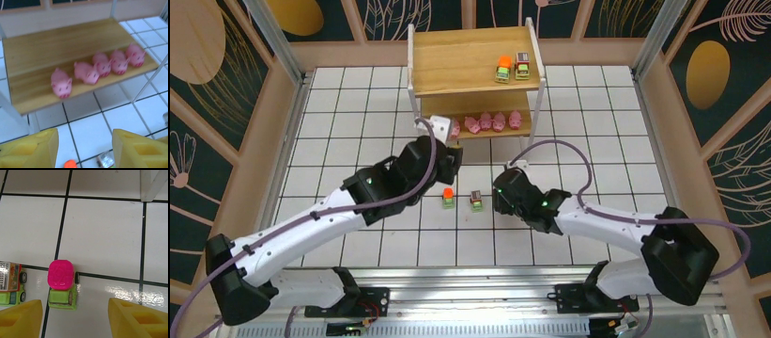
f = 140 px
Question: By how much should the gripper move forward to bring its tips level with the grey-topped truck seen at (4, 282)? (in m)
Answer: 0.040 m.

Question: does the tool need to go right to center on the magenta-topped green toy truck seen at (61, 284)
Answer: Nope.

Question: Is the grey-topped truck seen at (4, 282) located at the right of the gripper, in this picture?
Answer: Nope.

